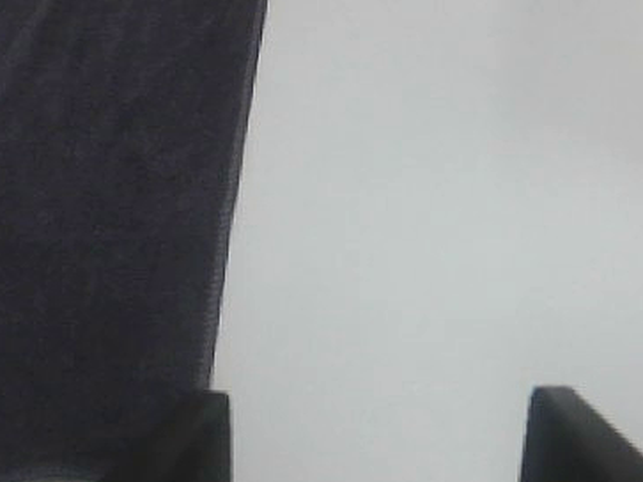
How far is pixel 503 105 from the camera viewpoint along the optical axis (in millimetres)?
420

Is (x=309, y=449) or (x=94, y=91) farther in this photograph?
(x=94, y=91)

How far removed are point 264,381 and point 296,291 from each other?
4.2 cm

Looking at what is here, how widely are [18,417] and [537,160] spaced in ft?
0.809

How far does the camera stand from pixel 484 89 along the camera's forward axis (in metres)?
0.426

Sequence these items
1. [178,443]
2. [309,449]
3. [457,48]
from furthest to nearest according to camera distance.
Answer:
[457,48] > [309,449] > [178,443]

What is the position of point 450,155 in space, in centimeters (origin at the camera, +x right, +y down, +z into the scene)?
(6.0, -4.0, 40.8)

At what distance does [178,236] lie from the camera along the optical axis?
1.306 ft

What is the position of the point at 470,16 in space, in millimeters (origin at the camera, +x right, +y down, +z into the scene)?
(77, -115, 450)

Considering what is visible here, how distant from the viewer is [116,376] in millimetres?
366

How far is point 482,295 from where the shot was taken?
370 mm

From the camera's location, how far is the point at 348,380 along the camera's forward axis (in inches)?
14.03

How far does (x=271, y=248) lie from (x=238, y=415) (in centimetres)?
7.6

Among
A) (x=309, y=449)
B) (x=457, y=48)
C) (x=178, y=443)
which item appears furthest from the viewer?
(x=457, y=48)

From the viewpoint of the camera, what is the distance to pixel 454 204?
1.293ft

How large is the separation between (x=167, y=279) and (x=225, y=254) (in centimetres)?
2.7

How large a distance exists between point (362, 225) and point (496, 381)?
92 mm

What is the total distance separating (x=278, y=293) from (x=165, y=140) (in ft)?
0.331

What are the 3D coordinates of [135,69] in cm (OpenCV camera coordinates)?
(-9.3, -8.6, 45.0)

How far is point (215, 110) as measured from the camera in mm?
433

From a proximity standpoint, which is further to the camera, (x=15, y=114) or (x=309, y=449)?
(x=15, y=114)

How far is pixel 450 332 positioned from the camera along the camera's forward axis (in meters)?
0.363
